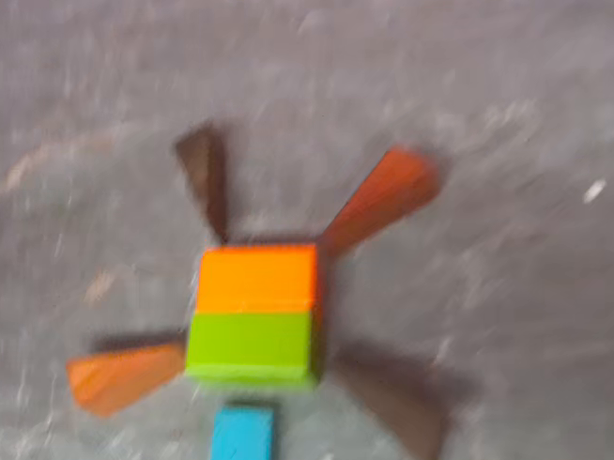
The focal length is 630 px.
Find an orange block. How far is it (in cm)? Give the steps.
Position in the image: (253, 278)
Edges: (198, 281), (316, 277)
Apparent size = √((316 − 198)² + (281 − 277)²) = 118 px
Physical size ≈ 6.0 cm
Depth = focal length × physical size / apparent size = 630 × 6.0 / 118 = 32.0 cm
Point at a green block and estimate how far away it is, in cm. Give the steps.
Position in the image: (247, 348)
Edges: (186, 349), (313, 349)
Apparent size = 313 − 186 = 127 px
Physical size ≈ 6.2 cm
Depth = focal length × physical size / apparent size = 630 × 6.2 / 127 = 30.8 cm
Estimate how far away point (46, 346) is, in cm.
37.1
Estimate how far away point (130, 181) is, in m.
0.40
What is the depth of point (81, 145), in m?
0.43
